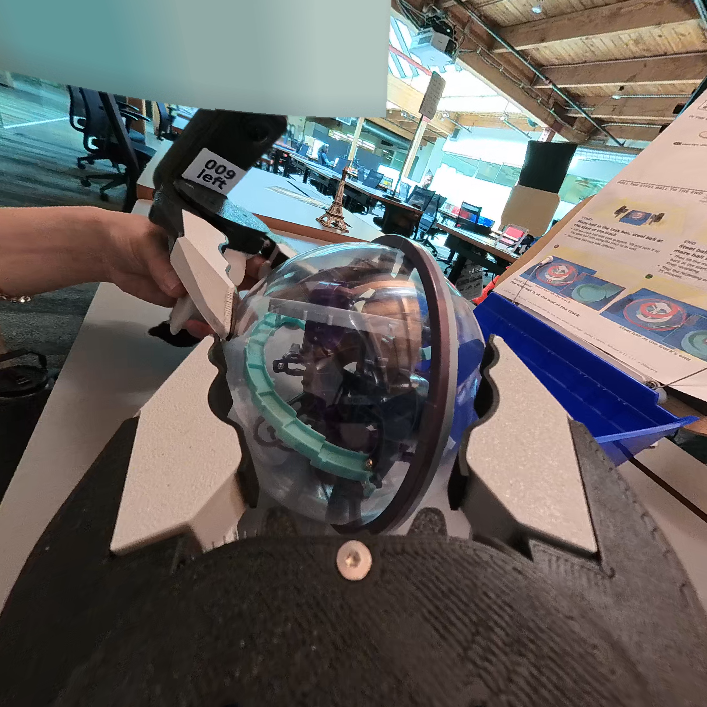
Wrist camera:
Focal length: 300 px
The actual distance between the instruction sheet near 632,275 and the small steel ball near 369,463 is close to 46.8 cm.
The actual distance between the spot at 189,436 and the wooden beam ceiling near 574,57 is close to 744.0 cm.
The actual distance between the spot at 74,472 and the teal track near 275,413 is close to 14.4 cm.
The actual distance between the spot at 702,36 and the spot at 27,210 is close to 648.1 cm.
